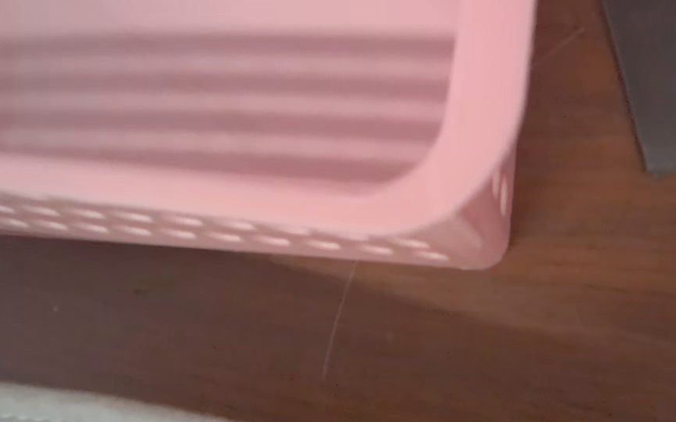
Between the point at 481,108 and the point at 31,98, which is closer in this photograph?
the point at 481,108

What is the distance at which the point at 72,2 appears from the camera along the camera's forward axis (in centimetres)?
23.7

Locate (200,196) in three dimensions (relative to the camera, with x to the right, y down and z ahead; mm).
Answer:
(-19, -2, 84)

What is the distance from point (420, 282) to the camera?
15.3 centimetres

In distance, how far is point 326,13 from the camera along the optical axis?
0.599 feet

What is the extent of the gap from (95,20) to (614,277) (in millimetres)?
209

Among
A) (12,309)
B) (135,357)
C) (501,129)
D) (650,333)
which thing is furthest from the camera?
(12,309)

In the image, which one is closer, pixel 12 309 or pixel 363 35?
pixel 363 35

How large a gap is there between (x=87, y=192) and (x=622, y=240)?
119 mm

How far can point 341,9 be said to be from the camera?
0.592 ft

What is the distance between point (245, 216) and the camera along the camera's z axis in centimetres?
8.1

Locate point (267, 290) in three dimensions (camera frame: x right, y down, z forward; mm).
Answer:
(-20, 23, 177)

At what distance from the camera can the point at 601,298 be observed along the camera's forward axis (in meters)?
0.128

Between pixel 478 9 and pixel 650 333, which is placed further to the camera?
pixel 650 333

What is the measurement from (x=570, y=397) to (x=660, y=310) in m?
0.031

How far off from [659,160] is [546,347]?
0.183ft

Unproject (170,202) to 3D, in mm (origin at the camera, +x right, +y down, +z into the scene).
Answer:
(-23, -1, 87)

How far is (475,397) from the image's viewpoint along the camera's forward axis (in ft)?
0.453

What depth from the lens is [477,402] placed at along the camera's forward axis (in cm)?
13.8

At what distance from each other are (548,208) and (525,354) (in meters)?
0.038

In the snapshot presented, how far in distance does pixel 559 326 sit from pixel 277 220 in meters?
0.089

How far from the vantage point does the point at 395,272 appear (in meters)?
0.157

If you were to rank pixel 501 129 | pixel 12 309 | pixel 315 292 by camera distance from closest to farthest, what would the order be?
pixel 501 129, pixel 315 292, pixel 12 309
